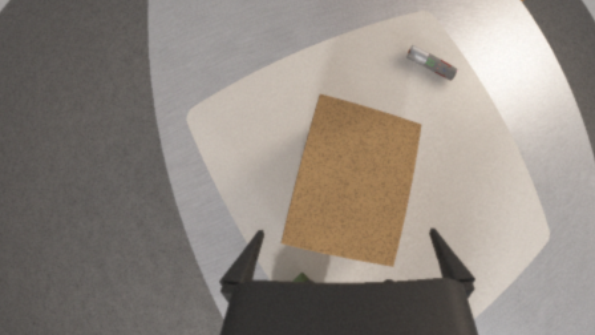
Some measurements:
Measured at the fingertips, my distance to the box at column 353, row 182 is 6 cm.
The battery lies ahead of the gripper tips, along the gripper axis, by 23 cm.
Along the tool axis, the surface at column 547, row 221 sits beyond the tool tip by 13 cm.
